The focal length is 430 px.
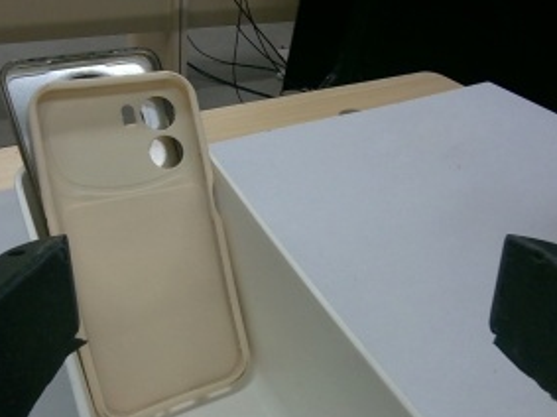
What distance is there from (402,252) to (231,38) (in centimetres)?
207.9

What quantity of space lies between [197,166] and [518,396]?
9.11 inches

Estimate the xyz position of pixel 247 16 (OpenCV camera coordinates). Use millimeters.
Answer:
(-124, -740, 1657)

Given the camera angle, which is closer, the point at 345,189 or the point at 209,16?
the point at 345,189

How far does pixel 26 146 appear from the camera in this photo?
19.3 cm

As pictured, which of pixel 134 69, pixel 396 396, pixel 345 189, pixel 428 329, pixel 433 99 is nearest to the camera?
pixel 396 396

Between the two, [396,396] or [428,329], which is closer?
[396,396]

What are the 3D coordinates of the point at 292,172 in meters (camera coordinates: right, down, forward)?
(0.012, -0.034, 0.402)

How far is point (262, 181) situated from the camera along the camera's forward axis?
1.253ft

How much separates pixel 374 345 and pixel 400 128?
0.991 ft

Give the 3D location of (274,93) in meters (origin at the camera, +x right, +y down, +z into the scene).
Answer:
(-0.022, -0.530, 1.986)

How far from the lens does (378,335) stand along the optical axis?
27.5 cm

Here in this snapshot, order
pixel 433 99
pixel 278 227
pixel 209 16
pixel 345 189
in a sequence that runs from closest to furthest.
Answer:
pixel 278 227, pixel 345 189, pixel 433 99, pixel 209 16

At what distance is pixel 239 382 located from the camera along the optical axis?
23.0 centimetres

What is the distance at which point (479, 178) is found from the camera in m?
0.444

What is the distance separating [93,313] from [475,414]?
8.51 inches

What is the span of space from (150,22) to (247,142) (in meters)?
1.341

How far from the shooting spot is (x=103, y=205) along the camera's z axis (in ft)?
0.688

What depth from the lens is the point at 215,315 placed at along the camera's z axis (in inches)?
8.99

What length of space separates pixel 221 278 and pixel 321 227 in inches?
5.33

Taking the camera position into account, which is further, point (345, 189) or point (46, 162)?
point (345, 189)

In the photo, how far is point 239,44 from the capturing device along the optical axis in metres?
2.030

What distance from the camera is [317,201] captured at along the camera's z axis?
373 mm
